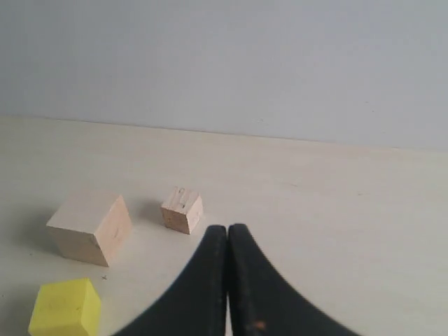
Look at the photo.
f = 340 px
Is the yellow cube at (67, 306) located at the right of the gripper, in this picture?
no
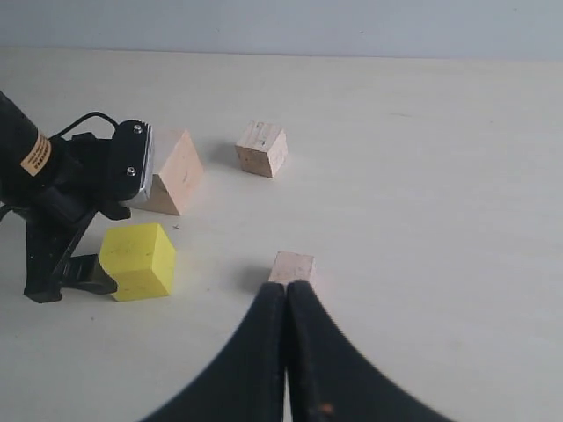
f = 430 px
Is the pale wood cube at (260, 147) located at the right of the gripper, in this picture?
no
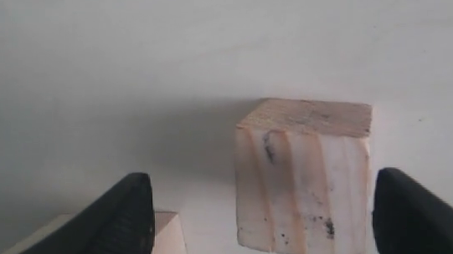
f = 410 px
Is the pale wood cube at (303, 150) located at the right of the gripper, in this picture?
yes
